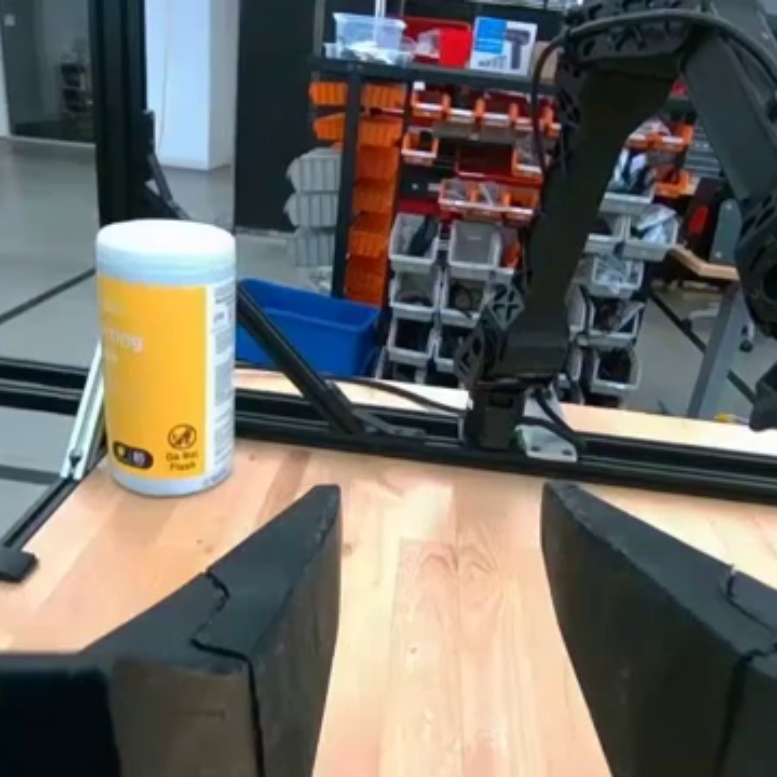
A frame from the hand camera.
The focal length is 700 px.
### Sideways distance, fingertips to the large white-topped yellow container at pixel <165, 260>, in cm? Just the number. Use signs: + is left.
16.3

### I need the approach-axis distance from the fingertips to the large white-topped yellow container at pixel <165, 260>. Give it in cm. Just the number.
41.7

